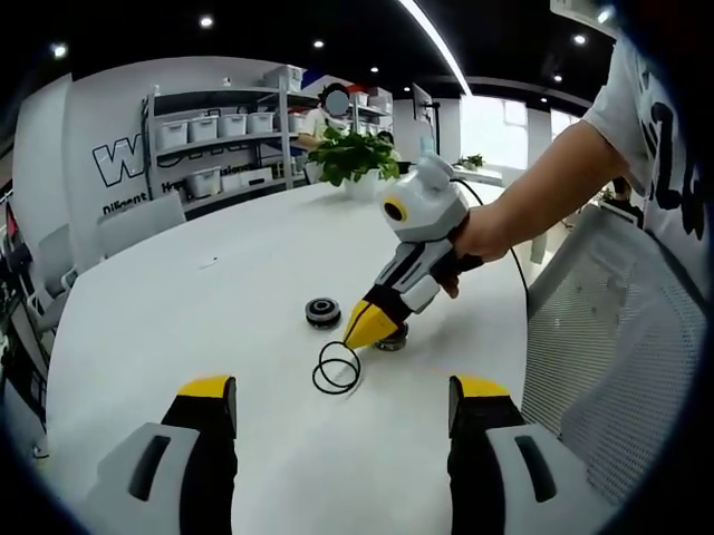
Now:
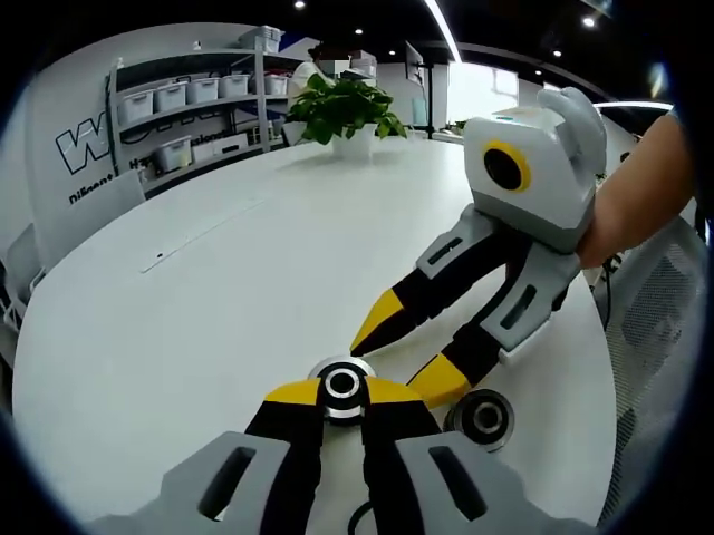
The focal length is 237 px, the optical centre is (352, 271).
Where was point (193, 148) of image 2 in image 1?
[222, 178]
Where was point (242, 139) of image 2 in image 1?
[267, 173]
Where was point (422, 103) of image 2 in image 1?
[430, 141]
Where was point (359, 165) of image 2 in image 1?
[365, 203]
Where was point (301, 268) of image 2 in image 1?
[312, 267]
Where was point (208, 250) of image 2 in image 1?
[252, 257]
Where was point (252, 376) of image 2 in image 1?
[279, 310]
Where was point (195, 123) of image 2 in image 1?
[224, 154]
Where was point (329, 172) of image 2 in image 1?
[339, 209]
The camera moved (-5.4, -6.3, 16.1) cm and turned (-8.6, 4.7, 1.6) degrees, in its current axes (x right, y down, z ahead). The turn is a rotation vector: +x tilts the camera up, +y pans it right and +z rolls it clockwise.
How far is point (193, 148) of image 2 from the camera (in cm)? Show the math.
Match in image 1: (222, 178)
Lens distortion: too large to triangulate
Depth ≈ 164.5 cm
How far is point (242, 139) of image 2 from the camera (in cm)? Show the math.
Match in image 1: (267, 173)
Lens distortion: too large to triangulate
Depth ≈ 207.2 cm
